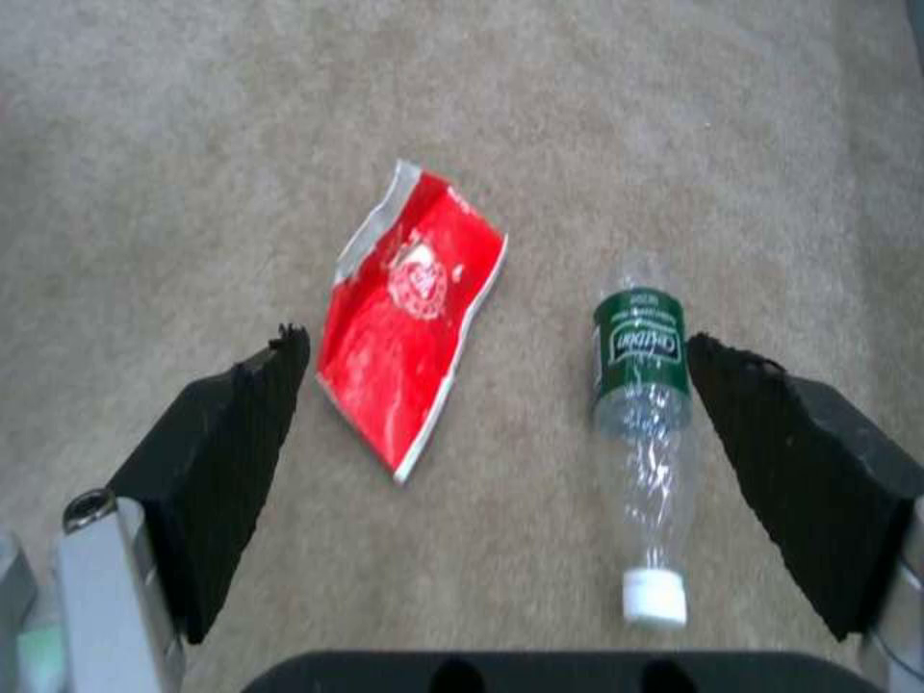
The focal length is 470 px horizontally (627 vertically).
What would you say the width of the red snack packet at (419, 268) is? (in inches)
3.6
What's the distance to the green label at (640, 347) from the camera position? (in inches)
11.1
